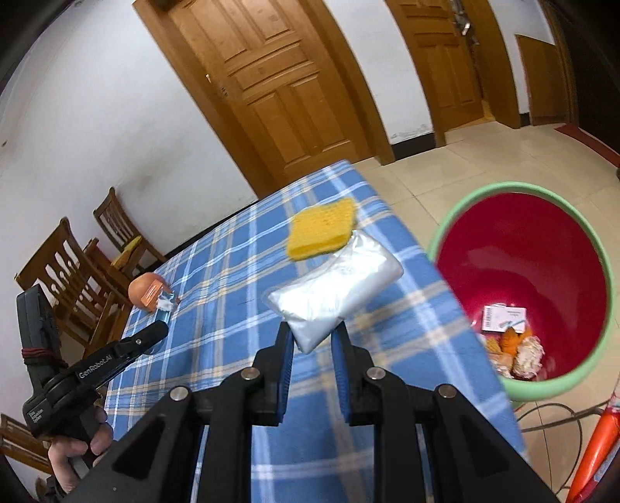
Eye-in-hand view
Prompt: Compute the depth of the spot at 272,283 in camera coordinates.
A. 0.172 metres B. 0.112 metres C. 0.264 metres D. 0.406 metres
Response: C

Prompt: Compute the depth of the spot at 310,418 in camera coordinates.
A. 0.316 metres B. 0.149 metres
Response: B

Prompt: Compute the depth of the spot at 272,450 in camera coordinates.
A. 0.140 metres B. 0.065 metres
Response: A

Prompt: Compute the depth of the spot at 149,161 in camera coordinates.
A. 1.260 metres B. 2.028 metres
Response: A

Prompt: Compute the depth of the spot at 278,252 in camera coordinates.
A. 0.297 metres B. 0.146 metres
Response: A

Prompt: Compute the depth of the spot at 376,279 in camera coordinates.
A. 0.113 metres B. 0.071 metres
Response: A

